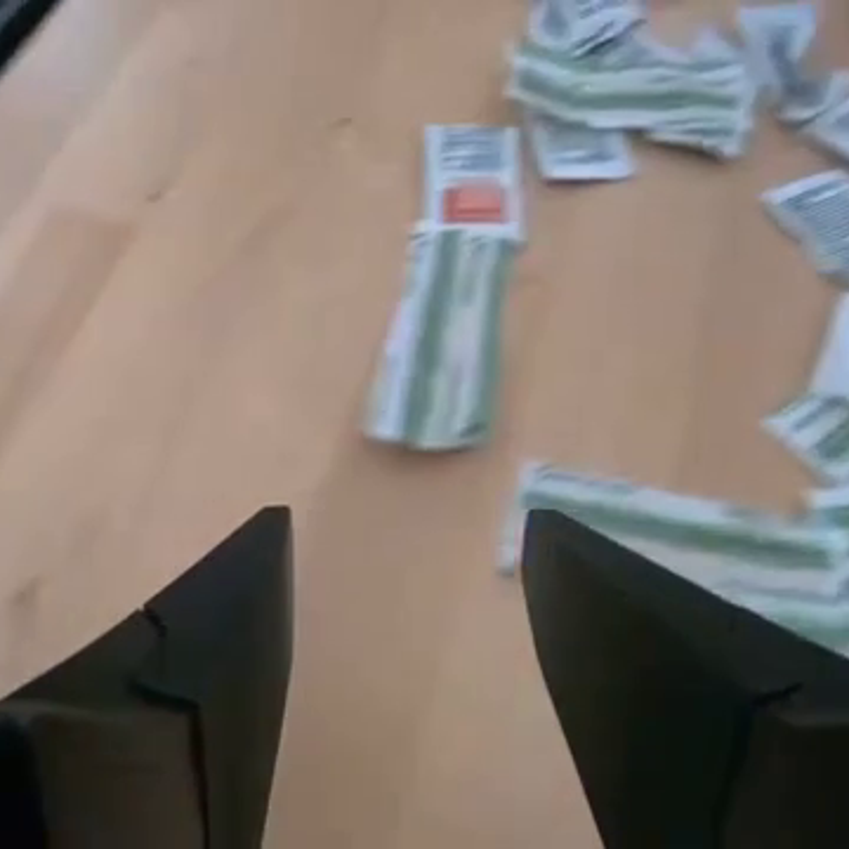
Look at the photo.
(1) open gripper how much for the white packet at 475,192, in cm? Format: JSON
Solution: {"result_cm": 3.3}
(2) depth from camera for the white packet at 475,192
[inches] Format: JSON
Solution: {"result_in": 10.7}
